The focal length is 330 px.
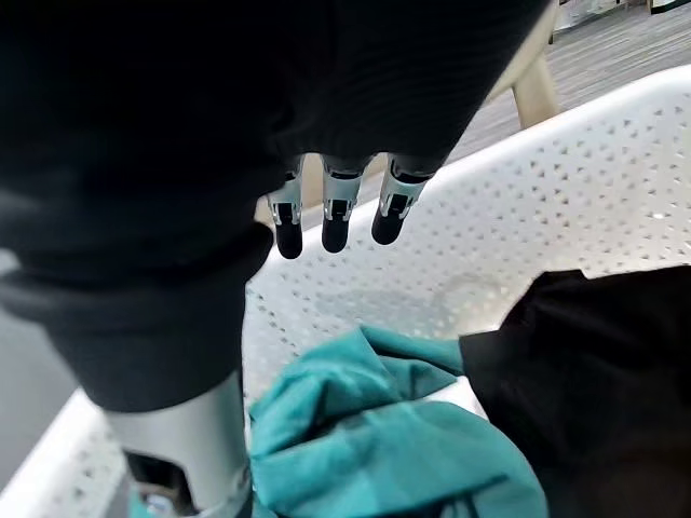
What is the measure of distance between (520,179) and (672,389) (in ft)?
0.415

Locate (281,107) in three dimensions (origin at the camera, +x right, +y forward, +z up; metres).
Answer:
(-0.009, 0.051, 0.026)

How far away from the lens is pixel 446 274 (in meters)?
0.218

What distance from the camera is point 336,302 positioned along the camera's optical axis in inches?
8.66

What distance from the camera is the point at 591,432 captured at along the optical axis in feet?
0.411

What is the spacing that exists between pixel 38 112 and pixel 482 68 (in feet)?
0.212

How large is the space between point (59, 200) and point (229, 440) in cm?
4.8

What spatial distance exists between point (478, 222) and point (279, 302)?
0.140 meters

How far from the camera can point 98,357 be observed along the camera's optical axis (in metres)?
0.046

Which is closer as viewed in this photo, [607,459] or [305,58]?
[305,58]

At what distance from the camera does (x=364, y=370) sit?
20.0cm

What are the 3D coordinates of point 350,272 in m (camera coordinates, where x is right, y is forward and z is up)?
(0.009, 0.212, 0.000)

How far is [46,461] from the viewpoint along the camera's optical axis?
14.2 centimetres

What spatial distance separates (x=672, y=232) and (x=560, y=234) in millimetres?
61

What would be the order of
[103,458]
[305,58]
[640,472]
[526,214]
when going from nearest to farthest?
1. [305,58]
2. [640,472]
3. [103,458]
4. [526,214]

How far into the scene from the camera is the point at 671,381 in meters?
0.127

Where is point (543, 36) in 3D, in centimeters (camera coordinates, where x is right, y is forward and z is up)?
(14.9, 23.0, 17.0)

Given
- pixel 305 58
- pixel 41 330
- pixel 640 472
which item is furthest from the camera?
pixel 41 330

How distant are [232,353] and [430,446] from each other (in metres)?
0.116

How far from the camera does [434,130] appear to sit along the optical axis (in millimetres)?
71

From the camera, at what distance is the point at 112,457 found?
16.5 cm

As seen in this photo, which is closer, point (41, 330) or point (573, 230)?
point (573, 230)

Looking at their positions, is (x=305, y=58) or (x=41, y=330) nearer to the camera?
(x=305, y=58)
